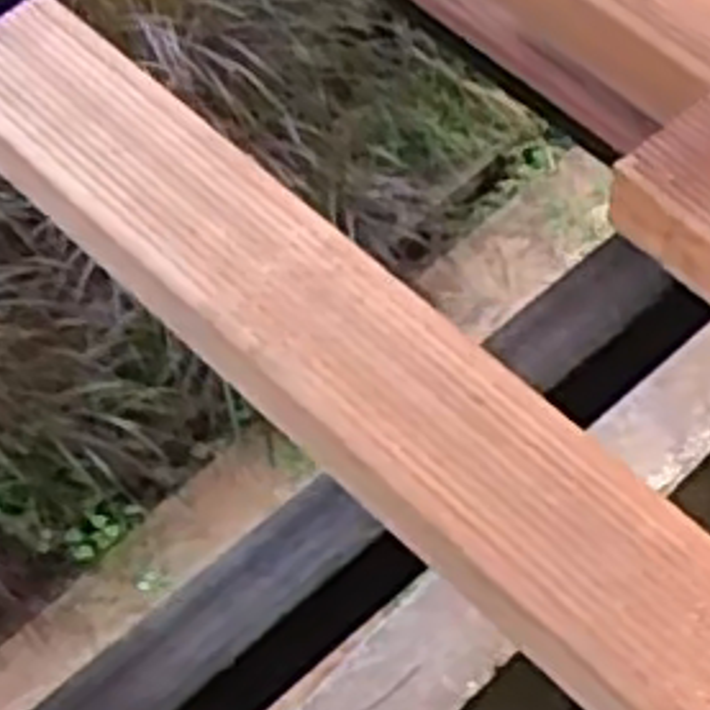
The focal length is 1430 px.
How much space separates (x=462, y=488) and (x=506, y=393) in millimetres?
46

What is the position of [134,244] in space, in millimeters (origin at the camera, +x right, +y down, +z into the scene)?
(-94, -47, 631)

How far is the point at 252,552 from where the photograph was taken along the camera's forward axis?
716 mm

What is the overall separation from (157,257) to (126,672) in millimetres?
210

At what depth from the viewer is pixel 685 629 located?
1.631 feet

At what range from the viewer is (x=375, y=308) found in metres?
0.59

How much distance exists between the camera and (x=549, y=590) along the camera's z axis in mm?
513

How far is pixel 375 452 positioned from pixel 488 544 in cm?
5.9

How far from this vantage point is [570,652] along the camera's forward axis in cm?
50.1

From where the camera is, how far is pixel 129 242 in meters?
0.63

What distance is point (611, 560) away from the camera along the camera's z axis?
1.685 feet

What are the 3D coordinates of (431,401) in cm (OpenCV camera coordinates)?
(3.0, 1.8, 55.8)

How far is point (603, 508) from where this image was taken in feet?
1.72

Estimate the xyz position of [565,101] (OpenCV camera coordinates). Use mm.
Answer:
(115, -138, 782)

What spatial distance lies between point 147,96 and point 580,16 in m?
0.21

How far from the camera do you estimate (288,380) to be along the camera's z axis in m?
0.57
